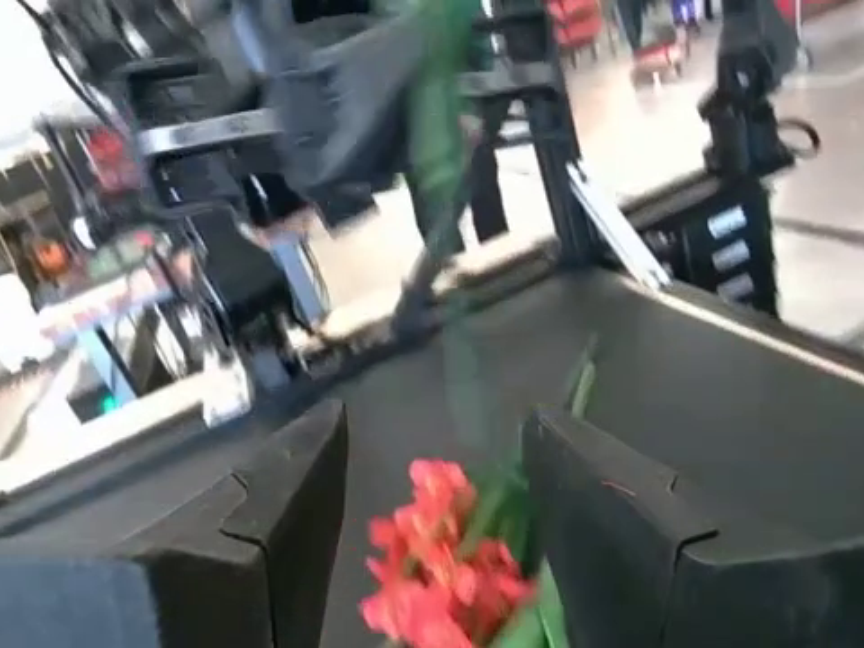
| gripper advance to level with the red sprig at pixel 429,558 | 14.8cm |
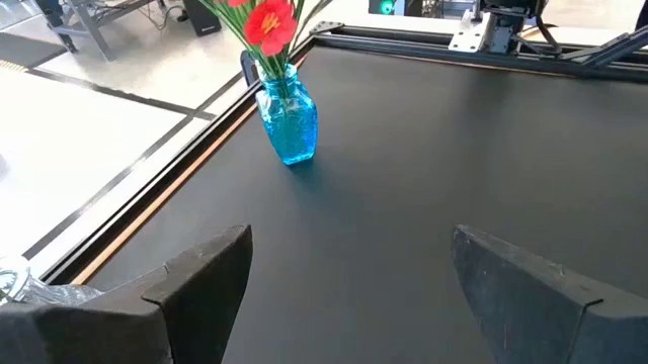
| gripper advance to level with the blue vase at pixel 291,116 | 31.7cm |
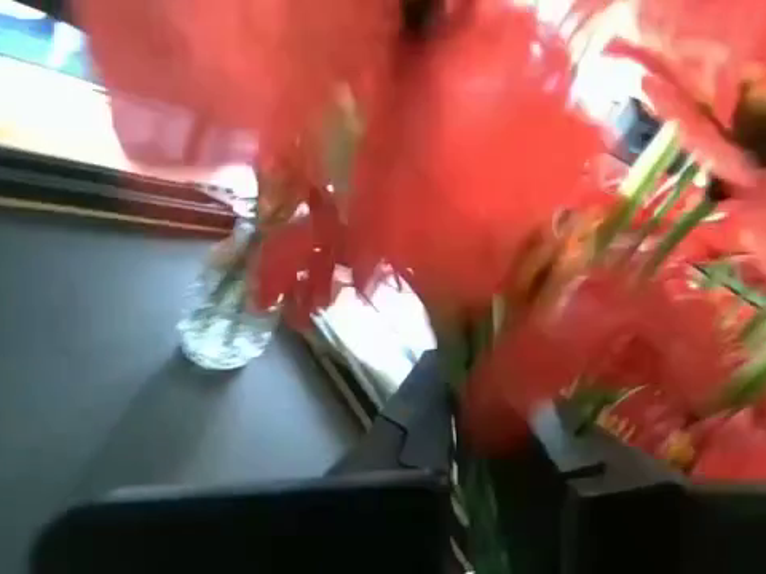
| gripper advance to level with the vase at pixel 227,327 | 26.5cm |
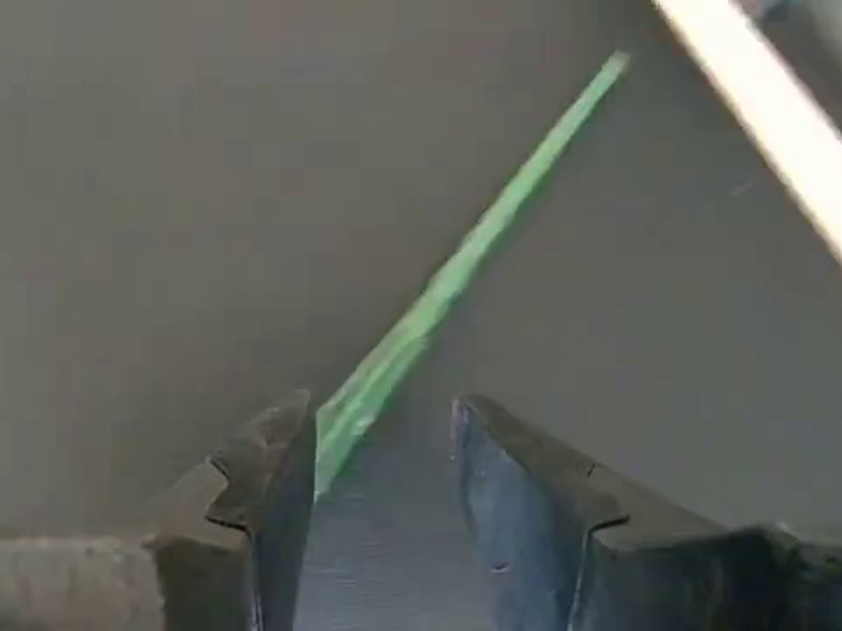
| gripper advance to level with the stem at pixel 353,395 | 1.7cm |
